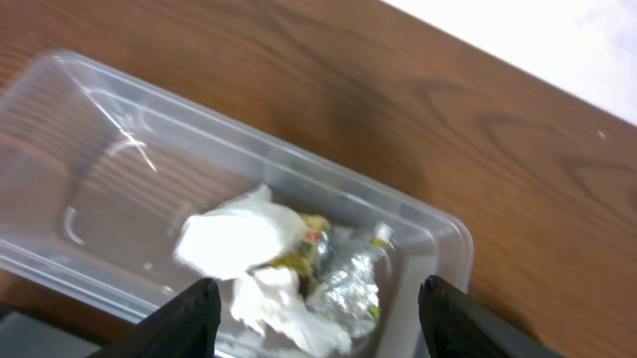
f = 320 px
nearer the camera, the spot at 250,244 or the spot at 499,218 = spot at 250,244
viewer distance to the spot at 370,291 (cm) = 25.3
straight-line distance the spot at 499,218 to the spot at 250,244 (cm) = 26.3
